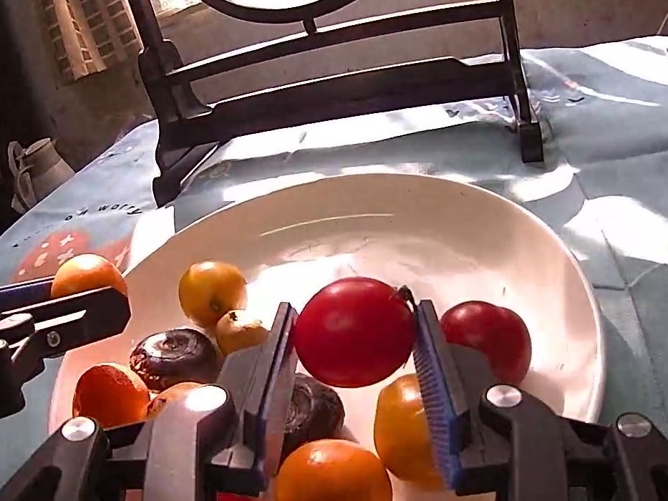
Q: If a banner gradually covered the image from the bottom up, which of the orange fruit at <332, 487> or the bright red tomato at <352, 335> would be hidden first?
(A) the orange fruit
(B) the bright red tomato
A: (A) the orange fruit
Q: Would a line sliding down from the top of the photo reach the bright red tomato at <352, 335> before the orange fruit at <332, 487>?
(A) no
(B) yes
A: (B) yes
